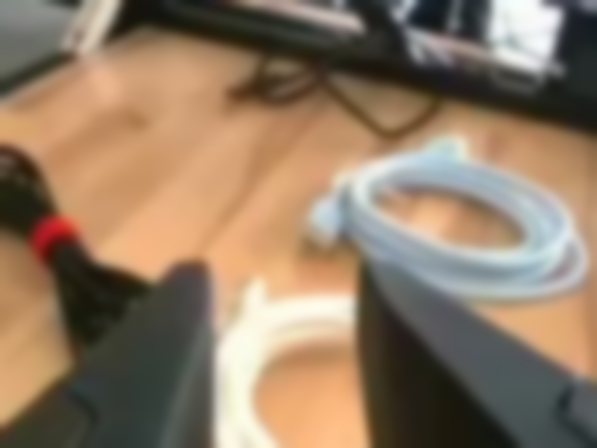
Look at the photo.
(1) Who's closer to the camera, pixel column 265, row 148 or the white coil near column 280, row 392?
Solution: The white coil near column 280, row 392
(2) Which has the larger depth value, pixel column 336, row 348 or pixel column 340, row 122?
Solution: Pixel column 340, row 122
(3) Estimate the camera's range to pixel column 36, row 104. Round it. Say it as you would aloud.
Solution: Twenty-four inches
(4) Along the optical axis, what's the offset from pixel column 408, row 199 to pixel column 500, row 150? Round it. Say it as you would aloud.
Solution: Four inches
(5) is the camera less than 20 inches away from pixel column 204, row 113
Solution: No
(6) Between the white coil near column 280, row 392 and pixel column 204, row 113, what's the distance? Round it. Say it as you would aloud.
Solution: Twelve inches
